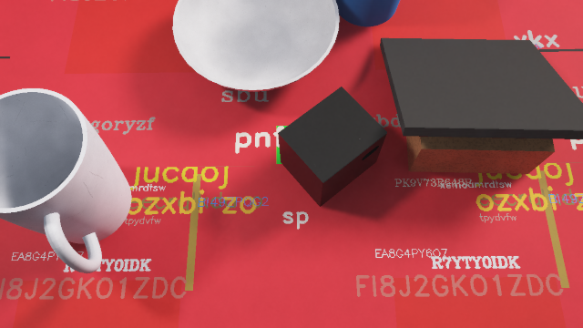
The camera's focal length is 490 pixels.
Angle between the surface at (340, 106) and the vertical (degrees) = 90
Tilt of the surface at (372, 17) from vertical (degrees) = 5
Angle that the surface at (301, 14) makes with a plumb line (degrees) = 49
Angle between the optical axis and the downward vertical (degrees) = 23
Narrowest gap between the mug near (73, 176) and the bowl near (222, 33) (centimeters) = 10.0
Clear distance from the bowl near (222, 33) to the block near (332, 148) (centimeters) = 3.5
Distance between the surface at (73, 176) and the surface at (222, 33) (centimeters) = 23.8
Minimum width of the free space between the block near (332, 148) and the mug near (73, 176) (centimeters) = 12.9
